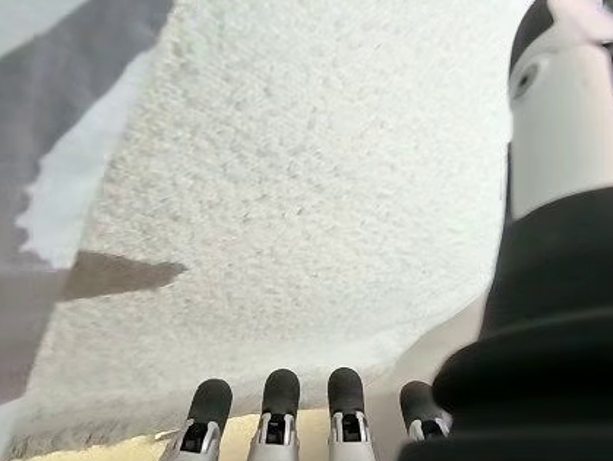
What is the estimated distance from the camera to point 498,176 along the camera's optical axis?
0.328 m

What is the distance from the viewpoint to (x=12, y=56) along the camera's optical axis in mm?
111

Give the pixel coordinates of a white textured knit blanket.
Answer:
(329, 141)

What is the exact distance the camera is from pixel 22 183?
13.0 cm

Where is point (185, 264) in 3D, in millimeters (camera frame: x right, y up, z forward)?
(-49, -14, 185)

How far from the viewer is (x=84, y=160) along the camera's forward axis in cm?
13.8

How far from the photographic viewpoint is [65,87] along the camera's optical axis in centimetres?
12.2

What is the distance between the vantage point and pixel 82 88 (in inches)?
4.93

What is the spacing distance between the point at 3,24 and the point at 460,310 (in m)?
0.428

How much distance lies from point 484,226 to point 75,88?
0.304m

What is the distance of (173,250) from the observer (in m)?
0.177

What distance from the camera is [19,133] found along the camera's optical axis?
0.397 feet

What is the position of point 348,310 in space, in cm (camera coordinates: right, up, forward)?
(3.0, -5.6, 30.1)
